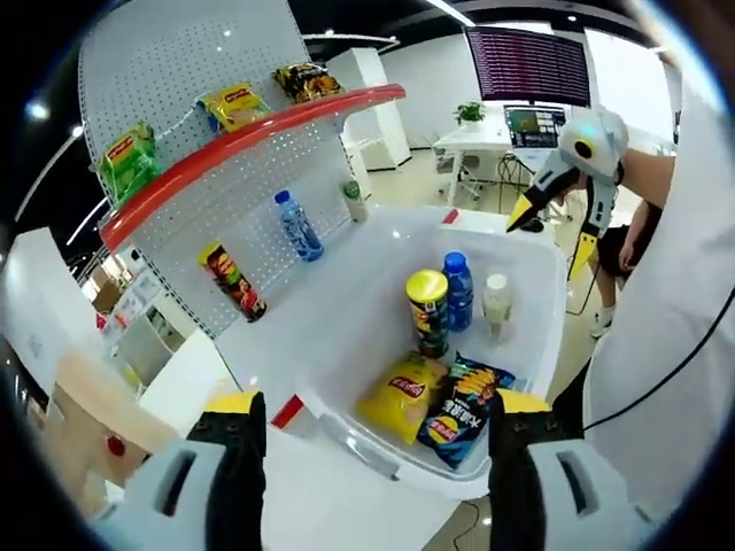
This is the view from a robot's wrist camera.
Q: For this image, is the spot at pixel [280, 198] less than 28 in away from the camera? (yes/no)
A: yes
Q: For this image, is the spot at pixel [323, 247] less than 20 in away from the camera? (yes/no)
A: no
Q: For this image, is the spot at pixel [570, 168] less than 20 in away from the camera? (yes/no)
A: yes
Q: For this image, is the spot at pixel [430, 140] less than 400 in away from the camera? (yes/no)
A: yes
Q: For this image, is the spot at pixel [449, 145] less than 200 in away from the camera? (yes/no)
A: yes
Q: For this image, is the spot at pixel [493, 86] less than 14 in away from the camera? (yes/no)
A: no
